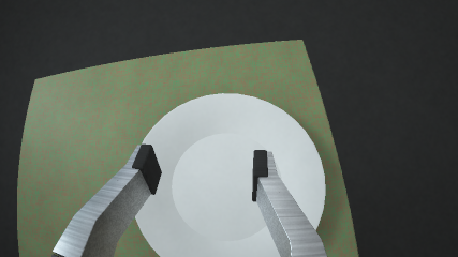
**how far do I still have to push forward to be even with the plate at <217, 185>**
about 8.8 centimetres

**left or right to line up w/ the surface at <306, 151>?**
right

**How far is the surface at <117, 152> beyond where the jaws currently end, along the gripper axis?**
about 11.8 centimetres

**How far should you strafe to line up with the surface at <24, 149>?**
left 37.5 centimetres

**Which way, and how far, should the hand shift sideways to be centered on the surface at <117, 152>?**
left 16.6 centimetres

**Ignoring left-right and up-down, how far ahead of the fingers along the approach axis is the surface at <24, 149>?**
about 9.7 centimetres

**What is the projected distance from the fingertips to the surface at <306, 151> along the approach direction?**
about 12.3 centimetres

